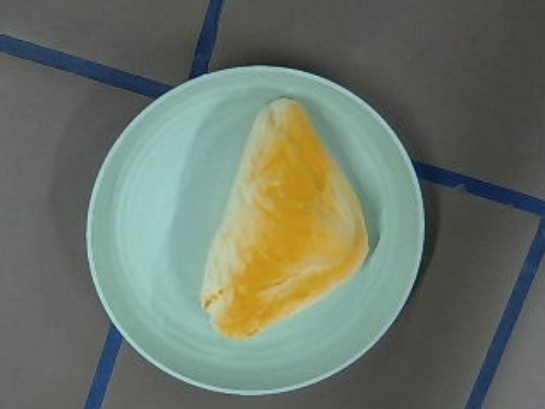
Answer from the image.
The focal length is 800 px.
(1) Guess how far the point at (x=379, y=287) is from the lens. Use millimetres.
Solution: 500 mm
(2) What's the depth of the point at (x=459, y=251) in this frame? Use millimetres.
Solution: 517 mm
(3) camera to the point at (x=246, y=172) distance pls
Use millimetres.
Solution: 455 mm
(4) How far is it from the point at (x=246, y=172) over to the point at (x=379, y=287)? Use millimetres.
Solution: 114 mm
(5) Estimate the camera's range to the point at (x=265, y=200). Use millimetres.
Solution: 447 mm
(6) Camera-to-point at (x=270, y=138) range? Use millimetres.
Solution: 452 mm
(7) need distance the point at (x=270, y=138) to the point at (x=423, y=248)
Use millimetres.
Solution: 129 mm
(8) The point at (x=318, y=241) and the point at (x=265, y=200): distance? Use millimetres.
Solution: 38 mm
